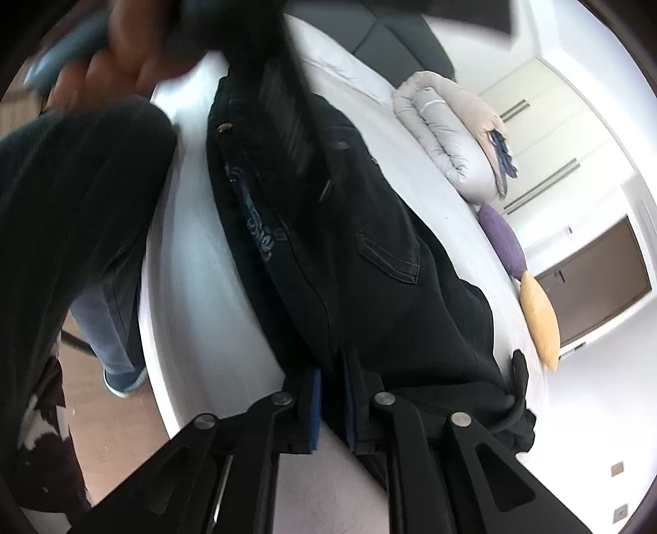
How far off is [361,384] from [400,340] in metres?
0.081

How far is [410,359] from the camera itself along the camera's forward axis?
162 mm

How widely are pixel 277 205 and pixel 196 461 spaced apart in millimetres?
128

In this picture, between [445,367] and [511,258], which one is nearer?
[445,367]

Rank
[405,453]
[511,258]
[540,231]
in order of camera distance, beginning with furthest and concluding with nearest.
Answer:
[540,231] → [511,258] → [405,453]

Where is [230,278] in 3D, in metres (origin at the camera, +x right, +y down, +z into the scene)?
(-0.056, -0.004, 0.140)

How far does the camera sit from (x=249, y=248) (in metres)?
0.146

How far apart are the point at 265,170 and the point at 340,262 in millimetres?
72

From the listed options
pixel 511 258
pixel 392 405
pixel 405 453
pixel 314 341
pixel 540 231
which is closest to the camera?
pixel 405 453

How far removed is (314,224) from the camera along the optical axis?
0.140 metres

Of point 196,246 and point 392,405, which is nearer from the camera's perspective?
point 392,405

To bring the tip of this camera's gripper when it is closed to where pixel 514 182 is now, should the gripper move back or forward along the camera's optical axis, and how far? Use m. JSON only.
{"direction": "forward", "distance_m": 2.019}

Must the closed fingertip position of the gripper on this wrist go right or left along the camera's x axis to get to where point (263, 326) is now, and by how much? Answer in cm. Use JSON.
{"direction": "left", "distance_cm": 3.7}

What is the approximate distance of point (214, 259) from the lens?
0.140 metres

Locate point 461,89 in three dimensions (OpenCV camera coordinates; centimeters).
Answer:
(64.0, -93.6, 81.8)

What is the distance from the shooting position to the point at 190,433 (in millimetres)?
60

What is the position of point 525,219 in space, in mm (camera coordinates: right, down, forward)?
(2287, -758, 2215)

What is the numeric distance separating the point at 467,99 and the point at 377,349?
1248 millimetres

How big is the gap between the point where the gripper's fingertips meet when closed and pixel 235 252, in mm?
81

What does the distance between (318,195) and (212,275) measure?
7.5 centimetres

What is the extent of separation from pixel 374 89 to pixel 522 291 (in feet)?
3.886

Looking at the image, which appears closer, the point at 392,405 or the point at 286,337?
the point at 392,405

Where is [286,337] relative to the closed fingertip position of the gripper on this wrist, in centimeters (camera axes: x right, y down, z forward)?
(-2.4, -0.7, 0.7)

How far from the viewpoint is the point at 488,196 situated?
1.040 m

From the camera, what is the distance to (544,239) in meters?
2.140

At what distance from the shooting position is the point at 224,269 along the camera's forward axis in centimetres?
14.0

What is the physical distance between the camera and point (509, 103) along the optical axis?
71.18 inches
